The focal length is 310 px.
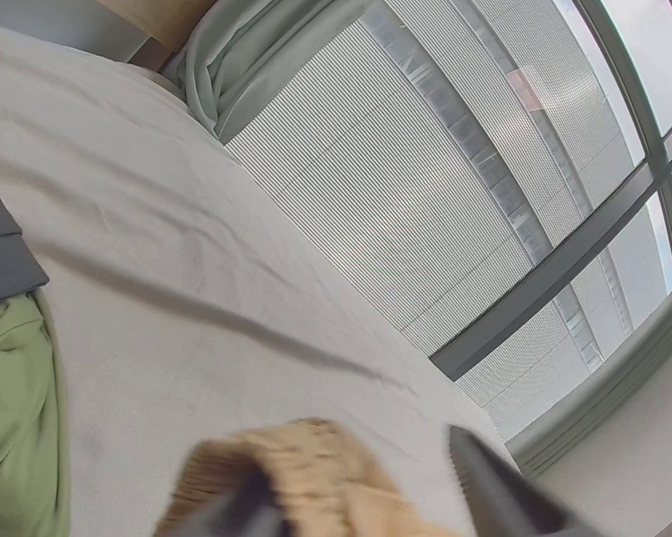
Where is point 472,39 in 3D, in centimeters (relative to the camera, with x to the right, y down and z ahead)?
(48.0, -85.4, 91.7)

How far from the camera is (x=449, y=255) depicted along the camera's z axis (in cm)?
122.2

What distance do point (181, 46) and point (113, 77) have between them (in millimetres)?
372

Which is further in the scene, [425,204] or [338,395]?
[425,204]

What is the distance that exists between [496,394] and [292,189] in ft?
4.45

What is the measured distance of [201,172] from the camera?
0.61m

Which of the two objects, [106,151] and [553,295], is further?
[553,295]

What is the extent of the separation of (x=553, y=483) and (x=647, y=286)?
135.1 cm

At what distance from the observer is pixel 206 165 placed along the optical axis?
0.67 m

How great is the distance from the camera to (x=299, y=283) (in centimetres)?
65.8

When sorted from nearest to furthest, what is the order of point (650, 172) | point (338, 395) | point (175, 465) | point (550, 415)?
point (175, 465) → point (338, 395) → point (650, 172) → point (550, 415)

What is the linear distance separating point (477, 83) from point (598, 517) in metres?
2.31

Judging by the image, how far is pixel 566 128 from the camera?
3.458ft

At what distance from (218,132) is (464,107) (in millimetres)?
869

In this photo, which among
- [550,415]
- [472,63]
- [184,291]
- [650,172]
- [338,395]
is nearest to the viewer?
[184,291]

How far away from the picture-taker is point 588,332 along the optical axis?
1.30m

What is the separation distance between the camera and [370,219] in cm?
114.0

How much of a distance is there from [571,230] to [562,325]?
18.64 inches

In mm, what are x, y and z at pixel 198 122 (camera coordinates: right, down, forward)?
(-412, -424, 842)

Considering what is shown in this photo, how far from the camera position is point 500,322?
4.136 feet

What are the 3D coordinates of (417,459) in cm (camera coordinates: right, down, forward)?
(13.1, 32.5, 46.6)

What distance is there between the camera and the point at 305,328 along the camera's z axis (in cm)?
51.1
